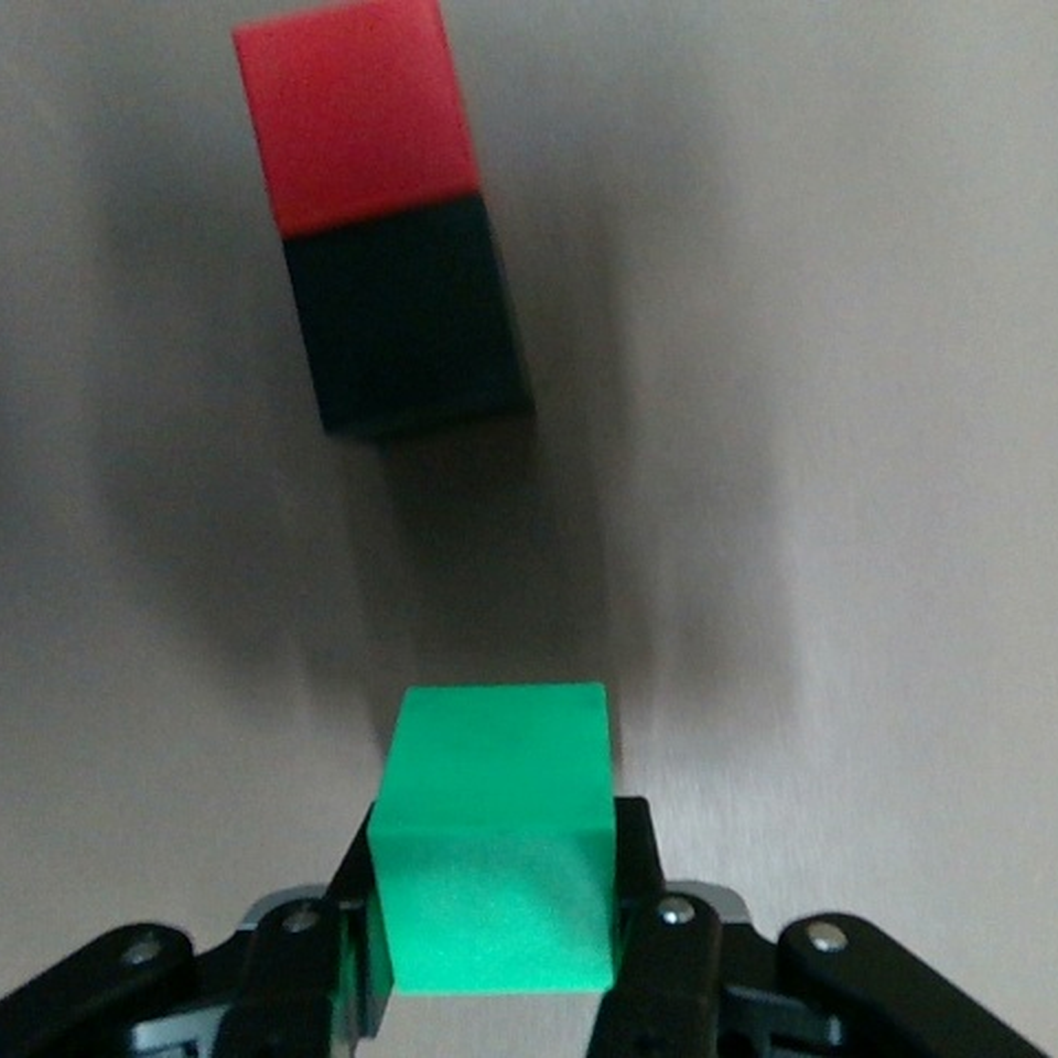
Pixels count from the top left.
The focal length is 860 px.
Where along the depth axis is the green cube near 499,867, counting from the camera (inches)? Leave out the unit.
4.9
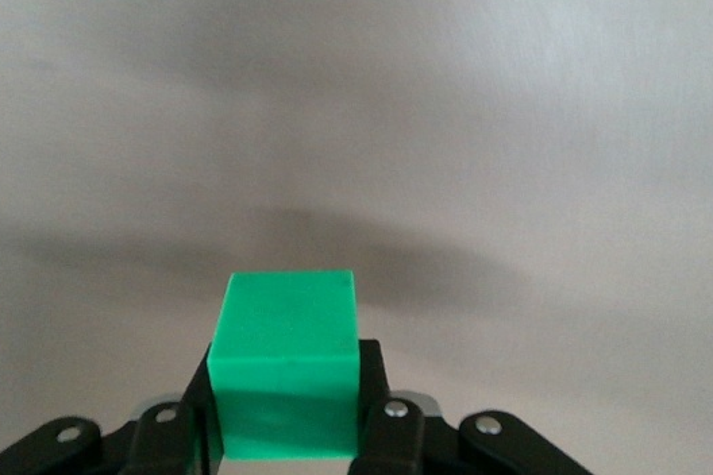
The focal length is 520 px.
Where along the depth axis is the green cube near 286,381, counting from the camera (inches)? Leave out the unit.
4.9
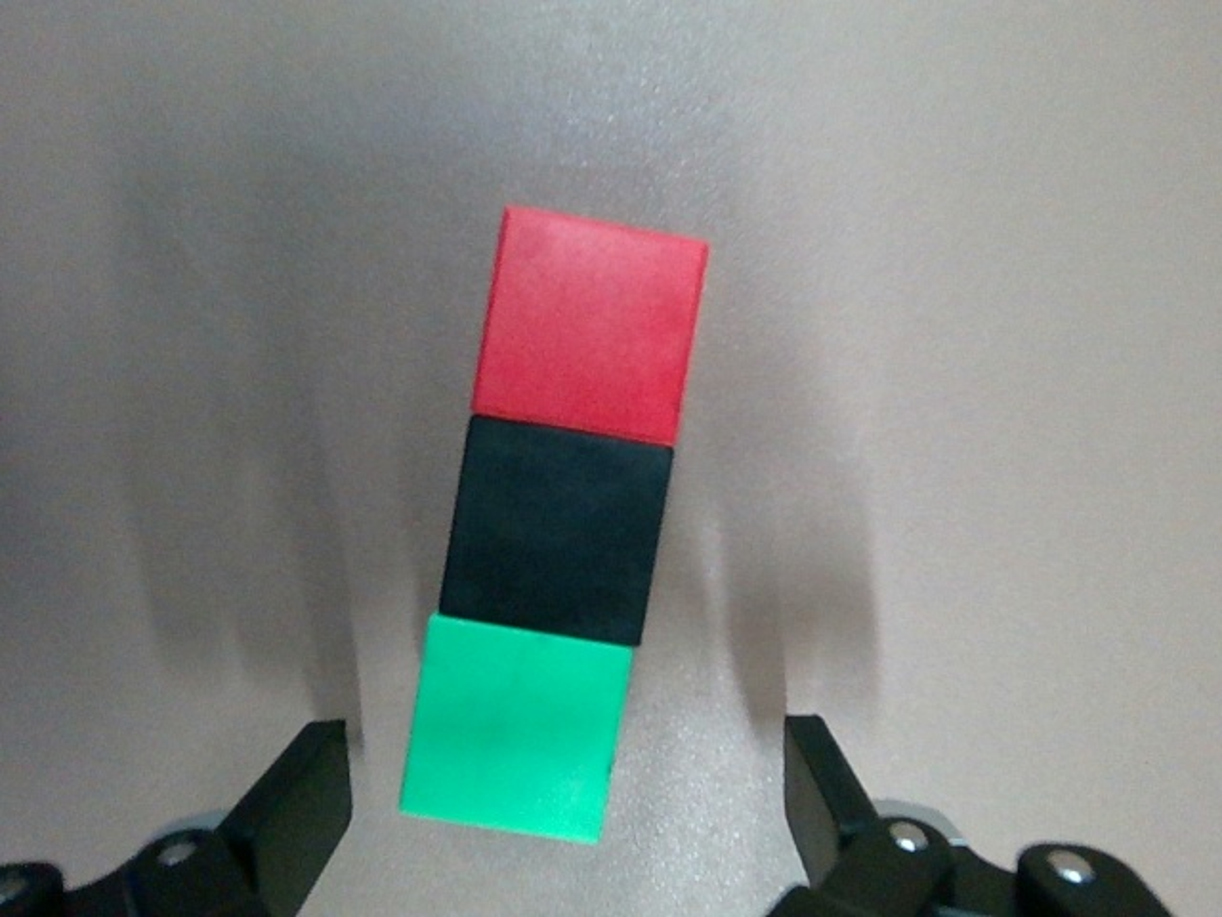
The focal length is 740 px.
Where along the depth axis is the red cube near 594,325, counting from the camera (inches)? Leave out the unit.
4.5
